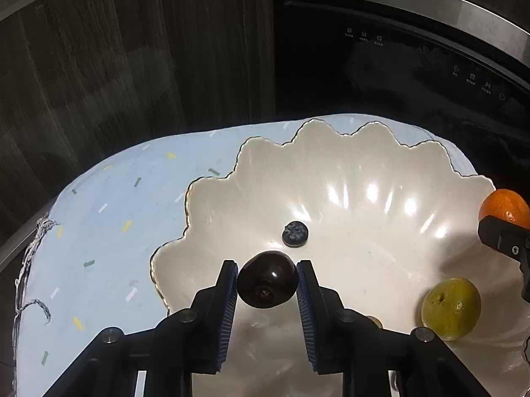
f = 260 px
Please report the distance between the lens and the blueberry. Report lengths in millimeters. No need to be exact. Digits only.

210

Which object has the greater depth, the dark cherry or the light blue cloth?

light blue cloth

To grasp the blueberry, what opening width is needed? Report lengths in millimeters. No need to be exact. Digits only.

22

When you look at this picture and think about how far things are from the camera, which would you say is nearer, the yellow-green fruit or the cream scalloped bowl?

yellow-green fruit

